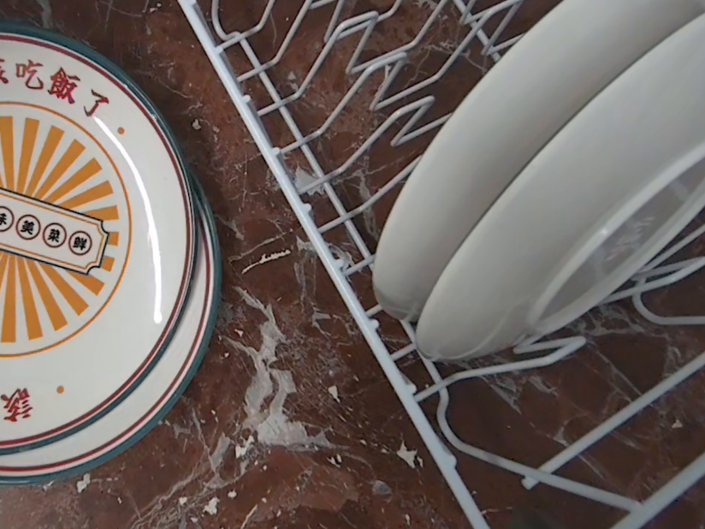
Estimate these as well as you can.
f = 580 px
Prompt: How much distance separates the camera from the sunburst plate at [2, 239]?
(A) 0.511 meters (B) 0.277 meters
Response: (B) 0.277 meters

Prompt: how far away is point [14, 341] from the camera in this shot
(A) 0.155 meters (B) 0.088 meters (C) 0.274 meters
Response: (C) 0.274 meters

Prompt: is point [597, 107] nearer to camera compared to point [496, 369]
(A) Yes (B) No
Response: (A) Yes

